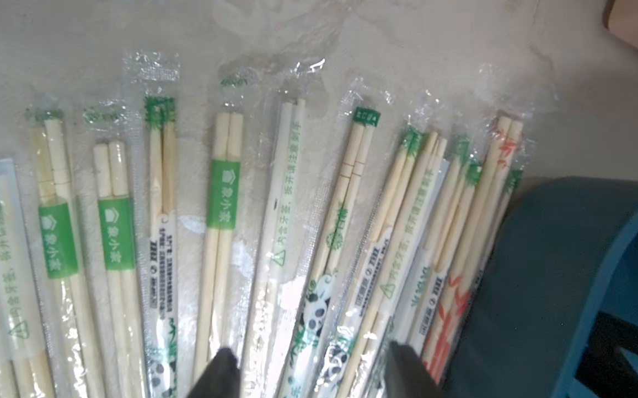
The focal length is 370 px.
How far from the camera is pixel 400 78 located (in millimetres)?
168

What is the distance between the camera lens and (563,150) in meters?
0.194

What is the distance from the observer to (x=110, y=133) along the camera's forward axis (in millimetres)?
146

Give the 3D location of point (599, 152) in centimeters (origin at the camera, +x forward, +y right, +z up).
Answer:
(19.9, 15.2, 2.4)

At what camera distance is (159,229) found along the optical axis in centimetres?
15.5

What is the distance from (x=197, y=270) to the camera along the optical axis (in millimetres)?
166

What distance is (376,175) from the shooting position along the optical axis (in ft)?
0.570

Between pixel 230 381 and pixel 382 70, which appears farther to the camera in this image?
pixel 382 70

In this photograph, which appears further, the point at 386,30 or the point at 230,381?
the point at 386,30

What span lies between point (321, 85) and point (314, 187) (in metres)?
0.043

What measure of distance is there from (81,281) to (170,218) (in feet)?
0.139

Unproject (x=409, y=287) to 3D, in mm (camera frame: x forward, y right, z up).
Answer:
(184, 43, -39)

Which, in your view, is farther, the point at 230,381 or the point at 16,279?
the point at 16,279

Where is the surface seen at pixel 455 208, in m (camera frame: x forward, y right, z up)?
(0.182, 0.066, -0.004)

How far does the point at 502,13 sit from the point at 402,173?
8.9 centimetres

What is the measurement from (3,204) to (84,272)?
0.125 feet

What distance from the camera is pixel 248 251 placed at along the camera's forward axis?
167mm

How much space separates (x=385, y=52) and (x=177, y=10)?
91 mm

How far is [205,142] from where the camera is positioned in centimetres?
15.5

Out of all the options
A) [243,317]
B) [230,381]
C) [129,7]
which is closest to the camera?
[230,381]

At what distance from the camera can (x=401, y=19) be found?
0.163 meters

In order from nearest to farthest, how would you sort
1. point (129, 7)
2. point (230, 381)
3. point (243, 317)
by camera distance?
point (230, 381) < point (129, 7) < point (243, 317)

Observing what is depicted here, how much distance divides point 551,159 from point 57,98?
0.230m
